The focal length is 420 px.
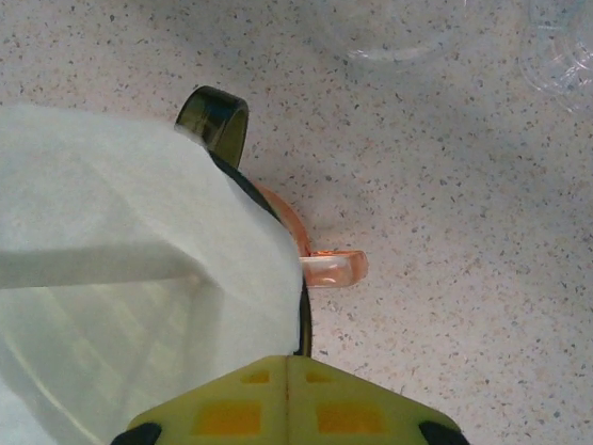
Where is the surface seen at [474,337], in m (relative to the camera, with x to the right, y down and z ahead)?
(0.111, 0.072, 0.264)

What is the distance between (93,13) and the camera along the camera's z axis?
0.884ft

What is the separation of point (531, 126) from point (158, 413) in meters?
0.27

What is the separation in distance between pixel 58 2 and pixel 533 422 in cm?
40.9

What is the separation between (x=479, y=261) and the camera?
0.26 m

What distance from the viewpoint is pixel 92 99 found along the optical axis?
0.27m

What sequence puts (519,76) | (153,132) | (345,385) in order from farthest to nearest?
(519,76)
(153,132)
(345,385)

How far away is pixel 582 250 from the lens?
0.26 meters

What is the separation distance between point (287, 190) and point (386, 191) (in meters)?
0.06

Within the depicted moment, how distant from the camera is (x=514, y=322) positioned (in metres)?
0.26

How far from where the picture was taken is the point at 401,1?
263mm

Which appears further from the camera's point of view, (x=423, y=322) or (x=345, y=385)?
(x=423, y=322)

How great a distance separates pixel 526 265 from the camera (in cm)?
26.2

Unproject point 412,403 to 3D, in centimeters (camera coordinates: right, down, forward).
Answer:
(1.9, 3.0, 6.9)

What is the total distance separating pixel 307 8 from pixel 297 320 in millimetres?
228

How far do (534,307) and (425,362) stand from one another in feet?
0.25

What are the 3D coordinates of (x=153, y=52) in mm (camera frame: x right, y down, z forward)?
(-94, -111, 268)

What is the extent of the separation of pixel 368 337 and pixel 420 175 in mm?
107

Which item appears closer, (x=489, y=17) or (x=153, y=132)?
(x=153, y=132)

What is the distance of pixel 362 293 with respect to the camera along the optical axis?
266mm

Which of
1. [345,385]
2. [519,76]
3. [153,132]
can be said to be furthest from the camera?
[519,76]

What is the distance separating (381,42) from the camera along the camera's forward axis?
0.865 feet

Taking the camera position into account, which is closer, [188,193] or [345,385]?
[345,385]
